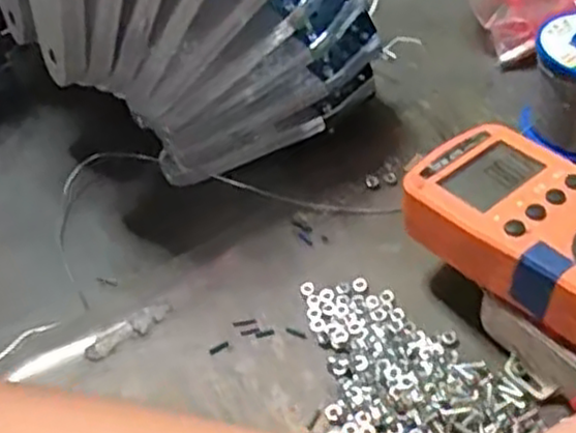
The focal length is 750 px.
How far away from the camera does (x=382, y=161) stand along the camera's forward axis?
0.437 meters

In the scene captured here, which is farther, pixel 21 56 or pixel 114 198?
pixel 21 56

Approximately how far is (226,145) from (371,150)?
0.281 feet

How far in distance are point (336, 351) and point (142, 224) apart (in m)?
0.139

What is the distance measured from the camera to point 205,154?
0.433 metres

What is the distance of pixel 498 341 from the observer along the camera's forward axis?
0.337 metres

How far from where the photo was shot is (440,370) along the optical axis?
0.332 metres

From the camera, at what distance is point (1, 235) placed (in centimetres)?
43.5

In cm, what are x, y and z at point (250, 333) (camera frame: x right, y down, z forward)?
(-1.8, 5.6, 36.3)

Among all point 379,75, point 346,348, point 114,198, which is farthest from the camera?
point 379,75

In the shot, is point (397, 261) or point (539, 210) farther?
point (397, 261)

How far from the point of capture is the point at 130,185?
0.445 meters

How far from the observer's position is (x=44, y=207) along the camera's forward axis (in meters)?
0.440

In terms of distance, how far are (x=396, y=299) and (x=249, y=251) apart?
0.269ft

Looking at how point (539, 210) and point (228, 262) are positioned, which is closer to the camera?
point (539, 210)

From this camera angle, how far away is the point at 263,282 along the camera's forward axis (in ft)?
1.252

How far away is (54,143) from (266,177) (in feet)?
0.458

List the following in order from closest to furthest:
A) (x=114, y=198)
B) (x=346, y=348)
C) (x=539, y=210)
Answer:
(x=539, y=210) < (x=346, y=348) < (x=114, y=198)

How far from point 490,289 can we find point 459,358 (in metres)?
0.038

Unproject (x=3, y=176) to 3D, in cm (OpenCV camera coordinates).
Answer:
(-16.8, -2.4, 46.0)

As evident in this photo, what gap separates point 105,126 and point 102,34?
0.124 metres

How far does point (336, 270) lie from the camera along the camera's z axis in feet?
1.266

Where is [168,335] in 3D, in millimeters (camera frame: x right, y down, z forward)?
(-57, 57, 367)
